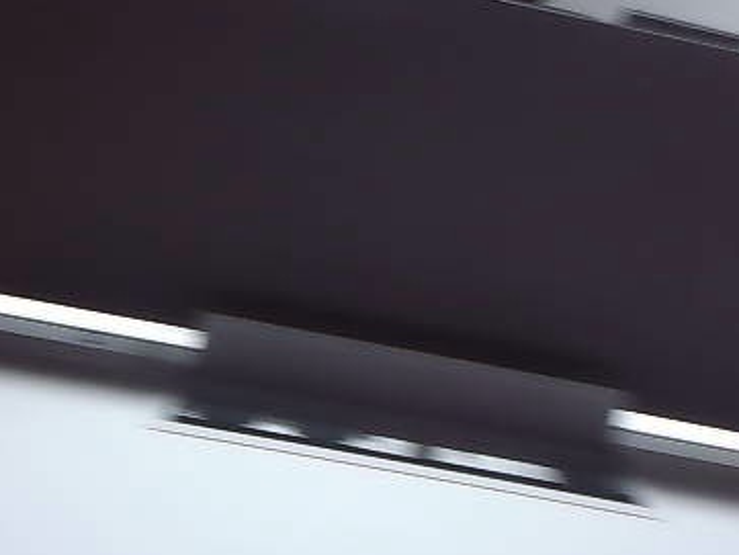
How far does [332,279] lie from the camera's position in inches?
30.97

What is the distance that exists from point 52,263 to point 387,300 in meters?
0.283

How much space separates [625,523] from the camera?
2.258 ft

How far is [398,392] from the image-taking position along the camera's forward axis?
778 mm

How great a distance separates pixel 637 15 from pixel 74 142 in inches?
151.88

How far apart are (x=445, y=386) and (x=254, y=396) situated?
0.519ft

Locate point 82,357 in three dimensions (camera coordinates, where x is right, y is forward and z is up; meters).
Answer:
(-0.235, 0.767, -0.065)

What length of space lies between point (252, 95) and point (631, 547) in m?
0.443

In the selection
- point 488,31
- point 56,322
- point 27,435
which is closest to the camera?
point 27,435

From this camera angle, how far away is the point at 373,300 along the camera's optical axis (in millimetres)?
792

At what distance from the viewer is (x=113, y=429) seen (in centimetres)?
66.4

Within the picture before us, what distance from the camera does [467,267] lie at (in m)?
0.784

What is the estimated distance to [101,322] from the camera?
2.611 feet

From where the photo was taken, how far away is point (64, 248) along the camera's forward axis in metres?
0.777

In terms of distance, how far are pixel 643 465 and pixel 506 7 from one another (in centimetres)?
39.7

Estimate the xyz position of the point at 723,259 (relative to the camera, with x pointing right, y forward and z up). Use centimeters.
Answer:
(29.9, 78.3, 1.6)

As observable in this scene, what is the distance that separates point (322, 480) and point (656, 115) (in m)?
0.391

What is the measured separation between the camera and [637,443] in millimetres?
832

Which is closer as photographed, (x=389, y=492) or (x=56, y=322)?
(x=389, y=492)

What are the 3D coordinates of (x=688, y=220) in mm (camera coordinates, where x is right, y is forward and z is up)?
(266, 773, 48)

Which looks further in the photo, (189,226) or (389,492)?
(189,226)

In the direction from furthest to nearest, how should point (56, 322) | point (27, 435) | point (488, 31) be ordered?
point (56, 322), point (488, 31), point (27, 435)
